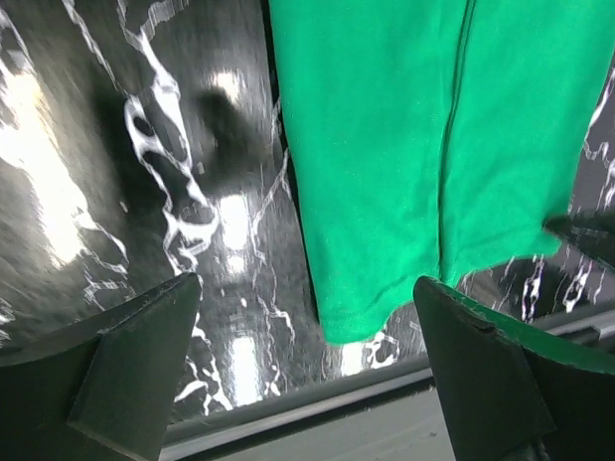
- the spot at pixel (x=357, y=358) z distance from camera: 281 millimeters.
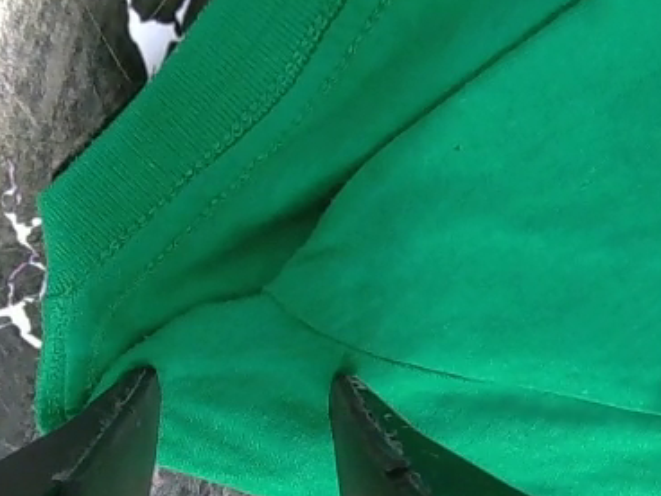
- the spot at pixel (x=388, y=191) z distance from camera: 135 millimeters.
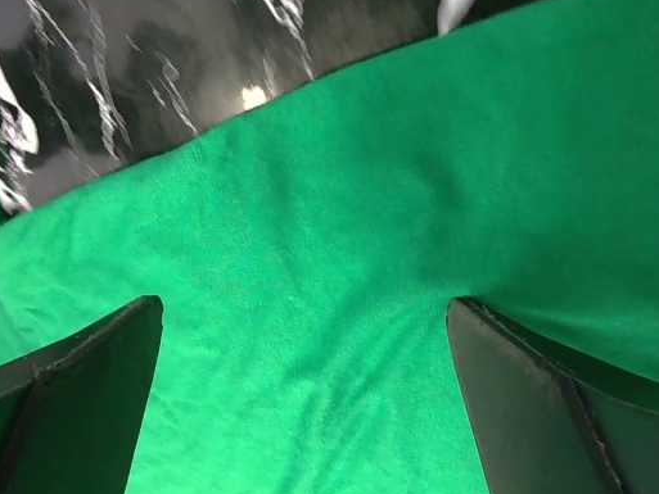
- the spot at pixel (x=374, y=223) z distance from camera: 146 millimeters.
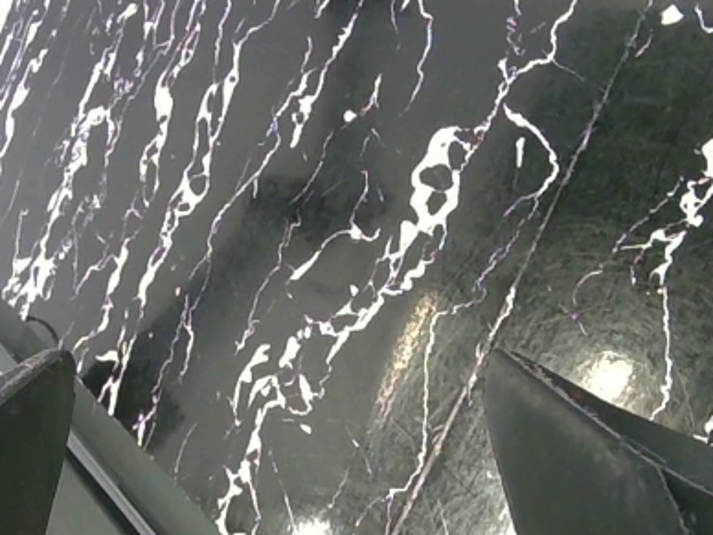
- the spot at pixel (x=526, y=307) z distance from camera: 256 millimeters.
